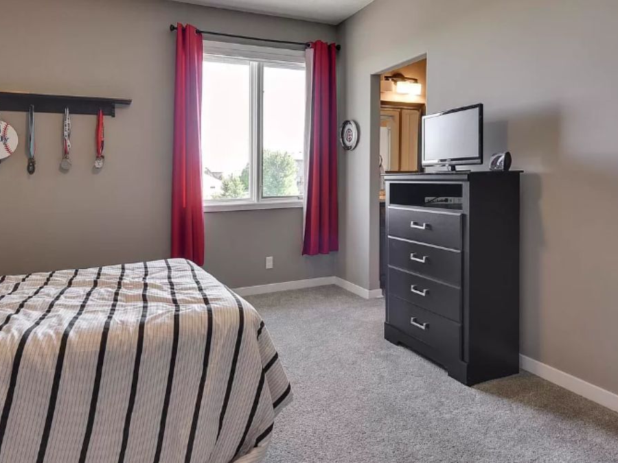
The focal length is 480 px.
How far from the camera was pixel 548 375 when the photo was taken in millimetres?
2649

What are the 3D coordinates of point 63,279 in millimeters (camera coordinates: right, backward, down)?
(-1173, -2273, 229)

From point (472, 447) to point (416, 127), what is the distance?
3822mm

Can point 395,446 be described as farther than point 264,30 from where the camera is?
No

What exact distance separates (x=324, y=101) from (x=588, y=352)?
309cm

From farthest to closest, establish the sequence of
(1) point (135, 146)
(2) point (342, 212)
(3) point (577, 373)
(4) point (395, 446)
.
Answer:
(2) point (342, 212) → (1) point (135, 146) → (3) point (577, 373) → (4) point (395, 446)

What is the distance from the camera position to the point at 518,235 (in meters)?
2.77

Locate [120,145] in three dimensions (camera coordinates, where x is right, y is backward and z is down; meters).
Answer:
(-1.55, -3.91, -0.70)

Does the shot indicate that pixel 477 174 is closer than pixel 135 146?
Yes

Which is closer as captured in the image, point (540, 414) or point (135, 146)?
point (540, 414)

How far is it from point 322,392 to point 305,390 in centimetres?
9

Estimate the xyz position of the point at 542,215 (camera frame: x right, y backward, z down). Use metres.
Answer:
(1.29, -2.65, -0.09)

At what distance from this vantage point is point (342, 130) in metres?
4.64

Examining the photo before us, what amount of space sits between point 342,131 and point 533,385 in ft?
9.40

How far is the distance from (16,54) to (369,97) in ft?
9.18

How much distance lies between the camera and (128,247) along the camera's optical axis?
13.1 feet

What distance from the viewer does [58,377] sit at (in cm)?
144

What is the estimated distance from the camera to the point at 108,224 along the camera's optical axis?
391 cm

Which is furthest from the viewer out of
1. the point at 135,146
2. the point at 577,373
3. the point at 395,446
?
the point at 135,146

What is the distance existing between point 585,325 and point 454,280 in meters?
0.67

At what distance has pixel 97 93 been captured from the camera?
12.4 ft

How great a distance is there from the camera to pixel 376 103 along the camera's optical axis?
426cm

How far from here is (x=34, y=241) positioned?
12.0 ft
